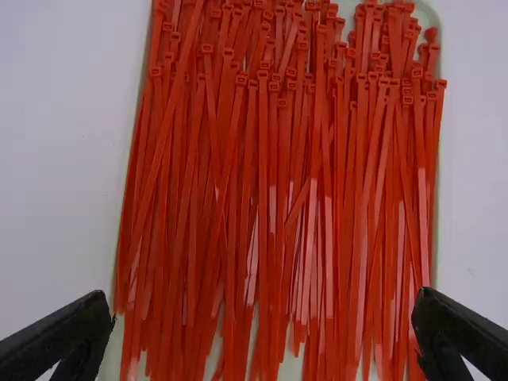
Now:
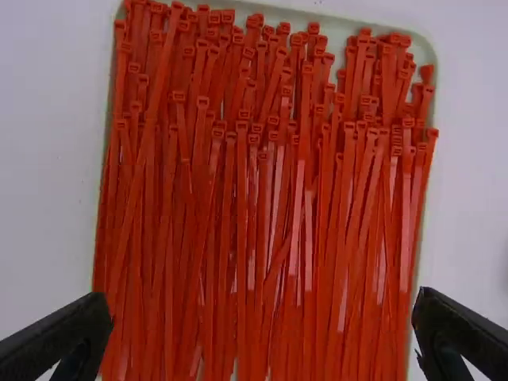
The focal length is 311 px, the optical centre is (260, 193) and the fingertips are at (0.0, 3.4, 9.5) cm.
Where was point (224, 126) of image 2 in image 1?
[247, 75]
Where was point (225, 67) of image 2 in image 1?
[248, 28]
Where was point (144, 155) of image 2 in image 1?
[173, 102]
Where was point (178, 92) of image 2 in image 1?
[206, 44]
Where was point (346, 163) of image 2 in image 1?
[360, 111]
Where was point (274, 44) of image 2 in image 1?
[290, 9]
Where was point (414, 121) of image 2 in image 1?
[423, 72]
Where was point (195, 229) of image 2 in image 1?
[219, 172]
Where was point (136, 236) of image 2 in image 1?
[163, 179]
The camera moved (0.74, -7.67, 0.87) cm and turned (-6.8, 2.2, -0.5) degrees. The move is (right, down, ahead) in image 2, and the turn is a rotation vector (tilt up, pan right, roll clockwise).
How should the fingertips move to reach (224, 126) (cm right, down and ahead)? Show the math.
Match in image 1: (247, 75)
Lens distortion: small
Corrected for the turn = (247, 75) rotated by (6.8, -2.2, 0.5) degrees = (235, 30)
Shift in y = 30 - 126 = -96 px
Pixels from centre = 30 - 193 = -163 px
Depth = (focal length × move down - pixels from centre × move ahead) / shift = (311 × (-7.67) - (-163) × 0.87) / (-96) = (-2385.37 - (-141.81)) / (-96) = -2243.56 / (-96) = 23.4 cm
Right of the camera = (x - centre x) × depth / focal length = (224 - 260) × 23.4 / 311 = -2.7 cm
Down from the camera = (y - centre y) × depth / focal length = (126 - 193) × 23.4 / 311 = -5.0 cm
From the fingertips = (right, down, depth) - fingertips = (-2.7, -5.0, 23.4) - (0.0, 3.4, 9.5) = (-2.7, -8.4, 13.9) cm
Between the fingers? no
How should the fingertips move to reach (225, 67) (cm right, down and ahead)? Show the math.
Match in image 1: (248, 28)
Lens distortion: small
Corrected for the turn = (248, 28) rotated by (6.8, -2.2, 0.5) degrees = (236, -23)
Shift in y = -23 - 67 = -90 px
Pixels from centre = -23 - 193 = -216 px
Depth = (focal length × move down - pixels from centre × move ahead) / shift = (311 × (-7.67) - (-216) × 0.87) / (-90) = (-2385.37 - (-187.92)) / (-90) = -2197.45 / (-90) = 24.4 cm
Right of the camera = (x - centre x) × depth / focal length = (225 - 260) × 24.4 / 311 = -2.7 cm
Down from the camera = (y - centre y) × depth / focal length = (67 - 193) × 24.4 / 311 = -9.9 cm
From the fingertips = (right, down, depth) - fingertips = (-2.7, -9.9, 24.4) - (0.0, 3.4, 9.5) = (-2.7, -13.3, 14.9) cm
Between the fingers? no
